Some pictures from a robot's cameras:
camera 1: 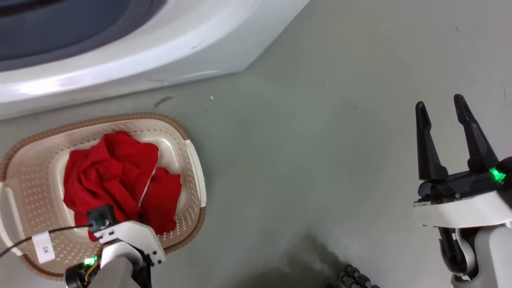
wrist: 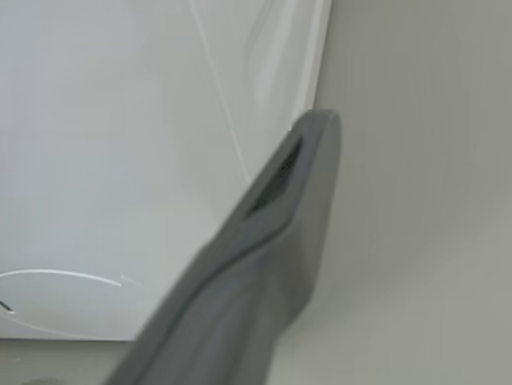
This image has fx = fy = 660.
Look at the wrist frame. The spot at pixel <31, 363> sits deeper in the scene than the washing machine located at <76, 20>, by 30.7 cm.
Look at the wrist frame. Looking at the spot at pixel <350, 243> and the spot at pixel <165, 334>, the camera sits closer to the spot at pixel <165, 334>.
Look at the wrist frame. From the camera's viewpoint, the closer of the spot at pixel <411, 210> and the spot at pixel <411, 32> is the spot at pixel <411, 210>.
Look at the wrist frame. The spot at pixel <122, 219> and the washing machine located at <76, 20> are 14.4 cm apart.
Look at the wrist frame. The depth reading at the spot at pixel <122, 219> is 39.5 cm.
